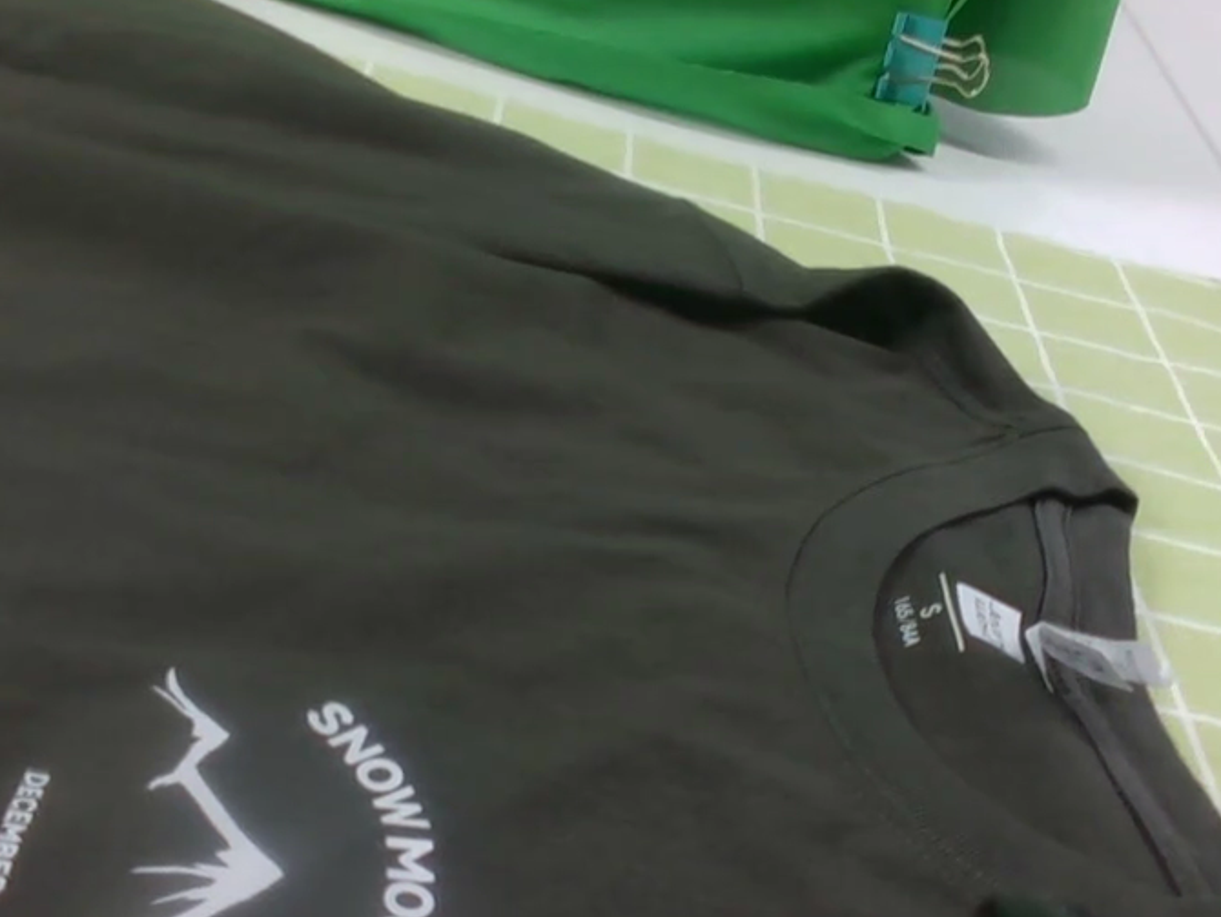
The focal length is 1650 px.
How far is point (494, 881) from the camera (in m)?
0.29
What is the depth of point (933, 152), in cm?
60.5
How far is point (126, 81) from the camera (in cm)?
48.3
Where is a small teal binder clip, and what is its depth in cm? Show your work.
Position in the image: (926, 59)
Edge pixels: (923, 110), (947, 21)
Apparent span = √((947 − 923)² + (110 − 21)²) = 92 px
True span ≈ 3.1 cm
Distance = focal length × true span ÷ apparent span = 1650 × 3.1 ÷ 92 = 55.6 cm
